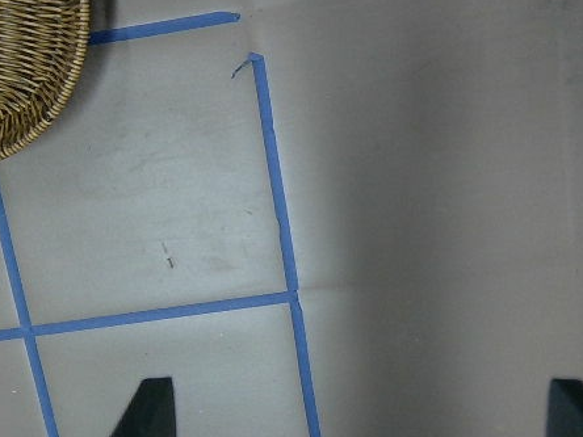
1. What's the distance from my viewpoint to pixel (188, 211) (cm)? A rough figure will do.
Close to 51 centimeters.
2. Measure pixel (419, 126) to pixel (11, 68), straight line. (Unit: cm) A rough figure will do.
Close to 33 centimeters.
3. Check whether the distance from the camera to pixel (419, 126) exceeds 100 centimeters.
nope
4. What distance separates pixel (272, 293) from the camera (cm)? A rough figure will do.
Roughly 52 centimeters.
